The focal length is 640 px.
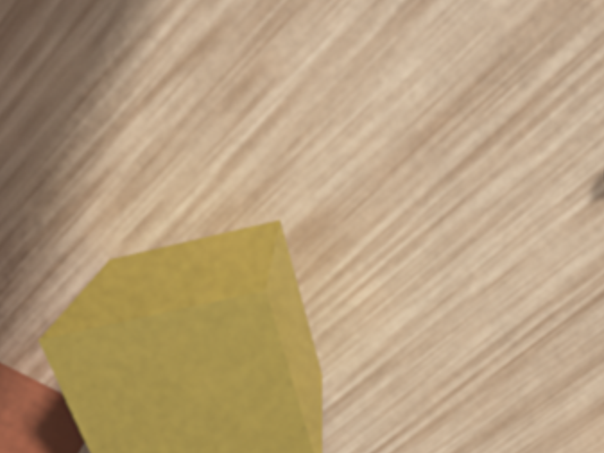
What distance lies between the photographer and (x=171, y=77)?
0.412ft

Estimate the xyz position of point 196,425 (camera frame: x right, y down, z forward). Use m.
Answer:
(-0.018, 0.033, 0.105)

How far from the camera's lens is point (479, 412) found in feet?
0.477

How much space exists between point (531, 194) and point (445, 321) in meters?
0.032

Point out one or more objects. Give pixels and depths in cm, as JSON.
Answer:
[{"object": "cube", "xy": [194, 373], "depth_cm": 10.2}]

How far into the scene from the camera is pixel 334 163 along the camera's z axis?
0.425ft

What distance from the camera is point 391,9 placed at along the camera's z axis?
0.397 feet

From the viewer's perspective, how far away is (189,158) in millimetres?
130

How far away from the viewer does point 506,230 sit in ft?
0.434

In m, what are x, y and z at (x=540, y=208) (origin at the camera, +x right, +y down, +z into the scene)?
(0.048, -0.003, 0.131)

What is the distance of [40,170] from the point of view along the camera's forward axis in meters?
0.132

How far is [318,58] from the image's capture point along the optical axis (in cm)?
12.4
